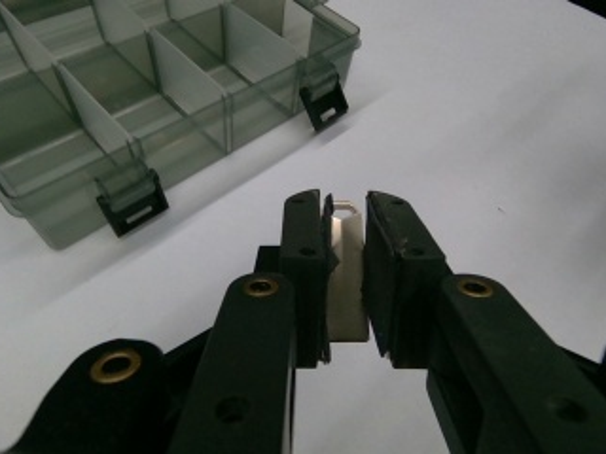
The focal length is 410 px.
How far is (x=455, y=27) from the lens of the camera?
328 millimetres

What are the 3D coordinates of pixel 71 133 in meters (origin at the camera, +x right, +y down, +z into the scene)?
(-0.123, -0.050, 0.220)

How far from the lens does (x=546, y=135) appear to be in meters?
0.268

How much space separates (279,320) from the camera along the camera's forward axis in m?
0.067

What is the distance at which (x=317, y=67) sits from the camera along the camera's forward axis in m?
0.221

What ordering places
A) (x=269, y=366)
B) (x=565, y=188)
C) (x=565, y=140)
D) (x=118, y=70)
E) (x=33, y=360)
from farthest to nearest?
1. (x=565, y=140)
2. (x=565, y=188)
3. (x=118, y=70)
4. (x=33, y=360)
5. (x=269, y=366)

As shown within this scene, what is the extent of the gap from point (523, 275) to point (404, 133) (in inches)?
4.23

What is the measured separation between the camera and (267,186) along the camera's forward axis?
21.8cm

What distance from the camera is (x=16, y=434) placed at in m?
0.146

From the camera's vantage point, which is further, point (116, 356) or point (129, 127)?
point (129, 127)

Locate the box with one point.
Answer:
[105,93]

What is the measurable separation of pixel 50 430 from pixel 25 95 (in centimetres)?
23.0

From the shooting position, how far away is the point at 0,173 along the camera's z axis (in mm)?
199

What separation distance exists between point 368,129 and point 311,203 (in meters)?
0.164

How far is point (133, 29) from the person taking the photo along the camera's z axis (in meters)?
0.226

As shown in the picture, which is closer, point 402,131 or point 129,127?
point 129,127

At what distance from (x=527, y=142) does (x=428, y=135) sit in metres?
0.068

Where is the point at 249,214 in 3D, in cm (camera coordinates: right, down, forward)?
(-2.7, -0.6, 20.7)
